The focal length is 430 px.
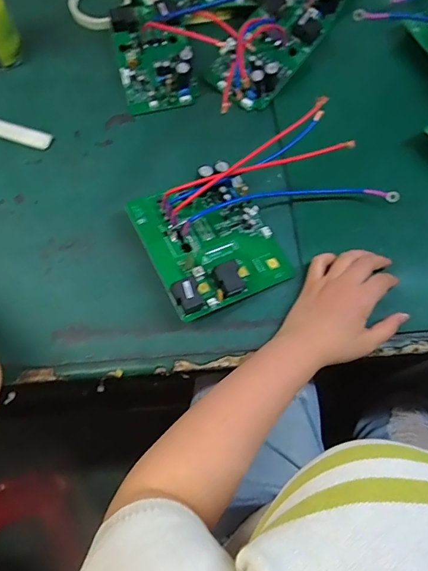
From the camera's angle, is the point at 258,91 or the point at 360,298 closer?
the point at 360,298

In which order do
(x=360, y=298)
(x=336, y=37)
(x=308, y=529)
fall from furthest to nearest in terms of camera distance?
(x=336, y=37) → (x=360, y=298) → (x=308, y=529)

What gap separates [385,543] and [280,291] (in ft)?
0.970

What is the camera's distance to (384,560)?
19.8cm

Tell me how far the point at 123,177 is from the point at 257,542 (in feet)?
1.438

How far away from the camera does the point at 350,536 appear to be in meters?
0.212

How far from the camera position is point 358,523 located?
22.1 cm

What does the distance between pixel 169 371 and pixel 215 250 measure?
0.141 meters

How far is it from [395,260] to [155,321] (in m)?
0.276

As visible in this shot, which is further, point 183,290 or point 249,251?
point 249,251

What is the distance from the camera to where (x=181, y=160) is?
560 mm

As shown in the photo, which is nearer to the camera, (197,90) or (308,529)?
(308,529)

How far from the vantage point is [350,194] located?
1.687 ft

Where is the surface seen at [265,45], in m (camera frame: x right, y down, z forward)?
(0.069, -0.324, 0.586)

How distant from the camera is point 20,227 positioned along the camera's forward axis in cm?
51.9

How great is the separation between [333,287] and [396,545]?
0.267m

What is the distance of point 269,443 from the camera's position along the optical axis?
0.495m

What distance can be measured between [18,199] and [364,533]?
503 mm

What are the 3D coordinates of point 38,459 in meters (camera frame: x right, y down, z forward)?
(-0.404, 0.402, 1.003)

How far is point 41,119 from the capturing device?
563mm

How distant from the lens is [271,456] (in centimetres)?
49.3

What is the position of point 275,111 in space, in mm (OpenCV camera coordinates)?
(82, -232, 577)

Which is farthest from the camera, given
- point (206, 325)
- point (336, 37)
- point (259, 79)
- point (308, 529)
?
point (336, 37)
